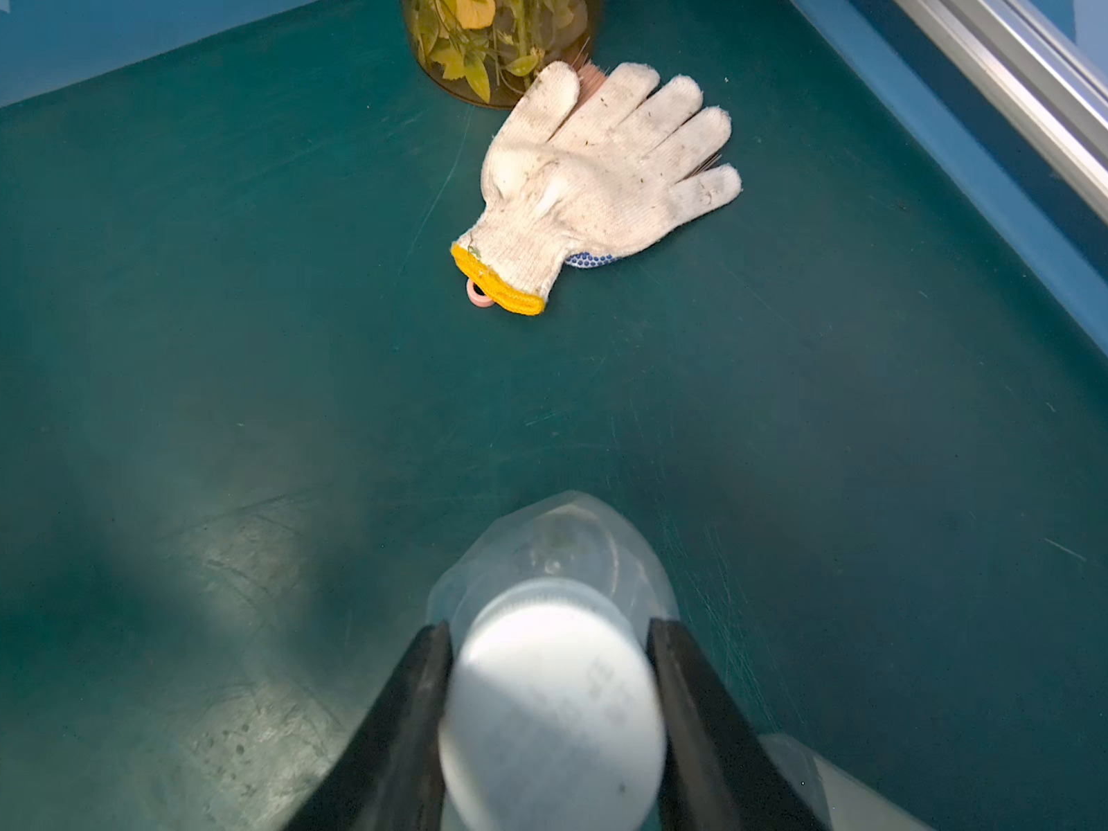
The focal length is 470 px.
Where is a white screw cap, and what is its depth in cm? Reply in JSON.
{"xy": [552, 711], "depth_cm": 7.8}
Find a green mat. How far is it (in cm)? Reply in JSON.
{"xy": [157, 361], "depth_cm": 26.9}
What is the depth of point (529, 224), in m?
0.29
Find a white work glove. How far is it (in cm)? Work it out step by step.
Position in the image: (593, 188)
Edge pixels: (529, 88), (627, 255)
Span in the image = √((627 − 529)² + (255 − 88)²) = 194 px
Physical span ≈ 12.9 cm
Distance = focal length × physical span / span in the image = 470 × 12.9 / 194 = 31.3 cm
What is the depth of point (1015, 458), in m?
0.30
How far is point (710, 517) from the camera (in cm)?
27.0
